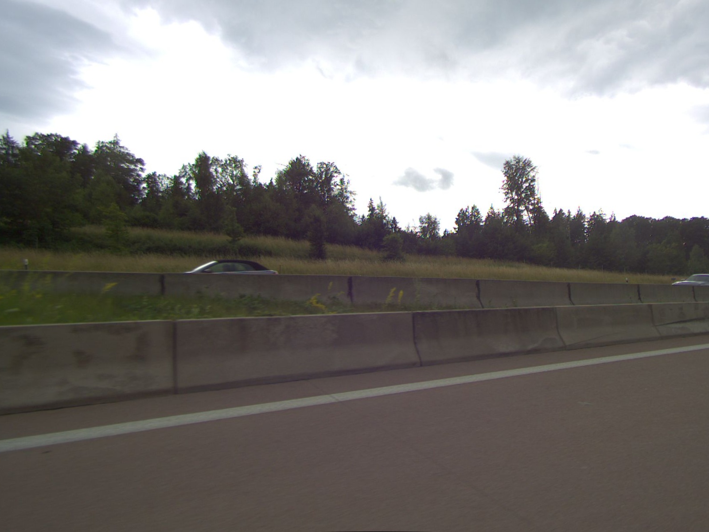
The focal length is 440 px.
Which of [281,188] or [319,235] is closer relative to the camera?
[319,235]

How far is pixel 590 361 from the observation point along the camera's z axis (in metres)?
7.03

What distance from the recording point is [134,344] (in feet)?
16.9

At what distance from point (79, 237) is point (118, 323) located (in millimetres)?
37172

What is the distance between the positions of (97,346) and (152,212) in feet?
172

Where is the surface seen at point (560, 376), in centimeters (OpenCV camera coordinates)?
(292, 150, 600)

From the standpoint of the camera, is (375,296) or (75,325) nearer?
(75,325)

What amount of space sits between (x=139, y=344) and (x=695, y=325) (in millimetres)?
12731

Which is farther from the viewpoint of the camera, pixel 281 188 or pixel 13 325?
pixel 281 188

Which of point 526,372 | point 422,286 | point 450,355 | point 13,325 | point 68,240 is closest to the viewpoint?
point 13,325

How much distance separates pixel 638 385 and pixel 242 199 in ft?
174

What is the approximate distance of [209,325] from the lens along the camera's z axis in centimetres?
558

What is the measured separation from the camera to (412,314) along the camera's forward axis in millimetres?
7015

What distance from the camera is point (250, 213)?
5127 centimetres

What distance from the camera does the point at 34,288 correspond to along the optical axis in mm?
6384

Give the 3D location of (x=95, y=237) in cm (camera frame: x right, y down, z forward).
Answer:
(-2125, -226, 3728)

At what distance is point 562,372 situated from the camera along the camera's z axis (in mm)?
6205

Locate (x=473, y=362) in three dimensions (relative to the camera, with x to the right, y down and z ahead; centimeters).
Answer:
(189, 147, 680)

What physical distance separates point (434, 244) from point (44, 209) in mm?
44977

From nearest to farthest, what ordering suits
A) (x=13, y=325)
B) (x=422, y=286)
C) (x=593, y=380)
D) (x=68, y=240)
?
(x=13, y=325)
(x=593, y=380)
(x=422, y=286)
(x=68, y=240)

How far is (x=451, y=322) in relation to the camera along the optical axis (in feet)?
24.2

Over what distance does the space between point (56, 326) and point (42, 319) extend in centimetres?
30

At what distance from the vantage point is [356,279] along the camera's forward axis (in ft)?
29.9
